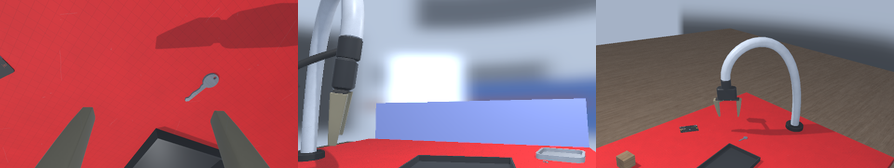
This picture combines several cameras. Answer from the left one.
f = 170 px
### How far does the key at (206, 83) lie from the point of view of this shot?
21.6 cm

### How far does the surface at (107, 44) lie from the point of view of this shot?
17.8 cm

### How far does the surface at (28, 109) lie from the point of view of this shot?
21.0 cm

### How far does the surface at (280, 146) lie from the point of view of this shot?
32.0 cm

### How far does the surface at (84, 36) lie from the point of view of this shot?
17.1 cm

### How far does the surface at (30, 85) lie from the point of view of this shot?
19.3 cm

